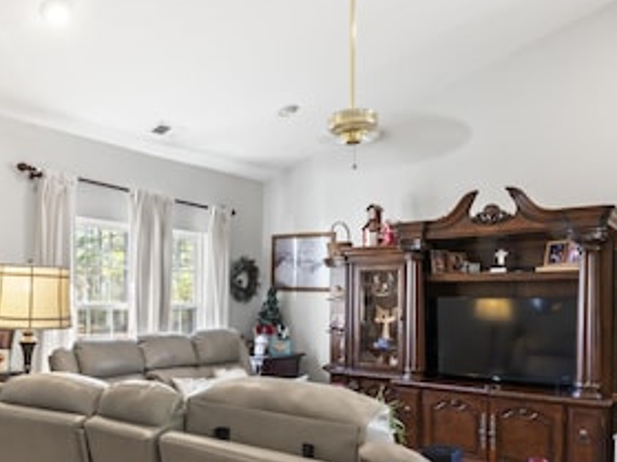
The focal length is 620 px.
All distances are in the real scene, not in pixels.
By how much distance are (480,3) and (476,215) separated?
156cm

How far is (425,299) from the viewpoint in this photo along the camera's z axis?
18.1 feet

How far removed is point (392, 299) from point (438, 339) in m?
0.51

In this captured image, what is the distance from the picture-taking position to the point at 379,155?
20.8 ft

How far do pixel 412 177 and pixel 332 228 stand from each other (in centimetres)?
91

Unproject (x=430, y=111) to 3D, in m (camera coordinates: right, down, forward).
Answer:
(1.02, -1.04, 6.12)

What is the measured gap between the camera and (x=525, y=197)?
5044 mm

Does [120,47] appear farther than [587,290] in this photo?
No

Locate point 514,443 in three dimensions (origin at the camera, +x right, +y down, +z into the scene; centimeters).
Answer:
(146, 158, 484)

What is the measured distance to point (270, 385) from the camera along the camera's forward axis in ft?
5.72

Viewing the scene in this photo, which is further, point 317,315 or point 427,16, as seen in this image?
point 317,315

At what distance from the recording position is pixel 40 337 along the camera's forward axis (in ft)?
14.1

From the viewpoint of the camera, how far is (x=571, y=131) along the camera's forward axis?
18.2 ft

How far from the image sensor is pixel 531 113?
569 centimetres

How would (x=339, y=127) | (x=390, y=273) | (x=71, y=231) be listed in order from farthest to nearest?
(x=390, y=273) → (x=71, y=231) → (x=339, y=127)

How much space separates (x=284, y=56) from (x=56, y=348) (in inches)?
108

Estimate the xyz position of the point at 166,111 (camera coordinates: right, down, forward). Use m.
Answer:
(-1.17, -0.96, 5.01)

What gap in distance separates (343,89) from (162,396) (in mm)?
4023

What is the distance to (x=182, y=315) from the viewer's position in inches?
236

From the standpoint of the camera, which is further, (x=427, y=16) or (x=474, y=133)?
(x=474, y=133)

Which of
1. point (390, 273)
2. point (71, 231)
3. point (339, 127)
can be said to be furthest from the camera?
point (390, 273)

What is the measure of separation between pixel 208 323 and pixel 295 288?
1.14 meters

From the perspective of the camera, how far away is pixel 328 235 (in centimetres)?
657
